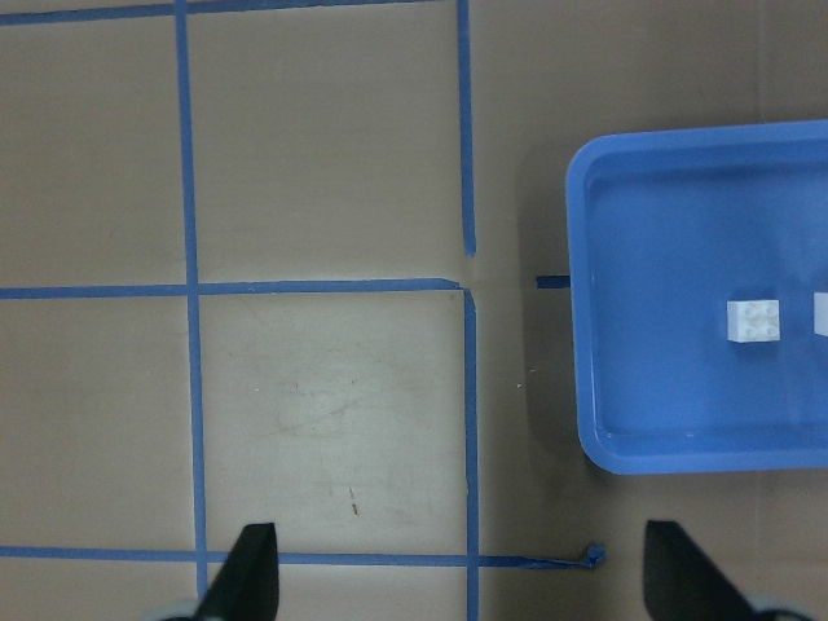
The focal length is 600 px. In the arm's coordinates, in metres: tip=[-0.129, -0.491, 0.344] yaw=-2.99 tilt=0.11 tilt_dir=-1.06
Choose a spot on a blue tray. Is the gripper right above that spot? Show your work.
Blue tray: at (691, 220)
Where the gripper would land: (452, 375)
Gap right in the picture ≈ 0.199 m
Gap up in the picture ≈ 0.126 m
Picture right, in the arm's axes = (cos(yaw), sin(yaw)) = (cos(-2.99), sin(-2.99)) = (-0.989, -0.151)
Picture up, in the arm's axes = (-sin(yaw), cos(yaw)) = (0.151, -0.989)
Move = gap right · picture right + gap up · picture up = 0.199 · (-0.989, -0.151) + 0.126 · (0.151, -0.989) = (-0.178, -0.155) m
New position = tip + move = (-0.129, -0.491) + (-0.178, -0.155) = (-0.307, -0.646) m
Distance to move = √((-0.178)² + (-0.155)²) = 0.236 m
Lined up (within 0.02 m)? 0.236 ≥ 0.02, so no
